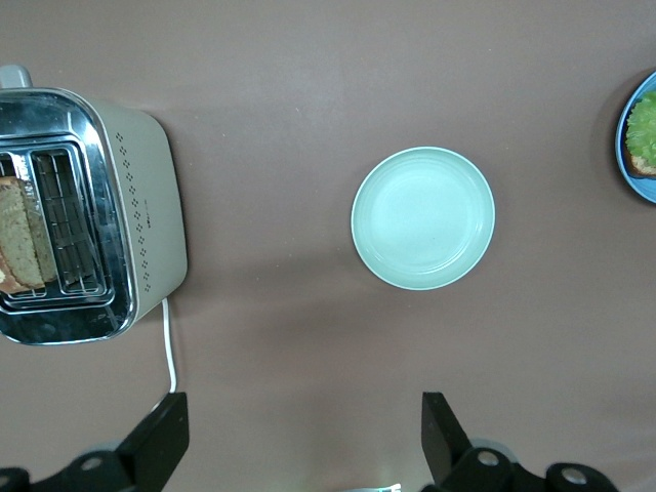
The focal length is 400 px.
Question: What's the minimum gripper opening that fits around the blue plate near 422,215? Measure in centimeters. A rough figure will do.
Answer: Best guess: 20 centimeters.

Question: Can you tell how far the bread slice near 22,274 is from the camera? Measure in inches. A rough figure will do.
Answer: Depth: 14 inches.

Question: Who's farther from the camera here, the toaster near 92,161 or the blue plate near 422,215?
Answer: The blue plate is farther.

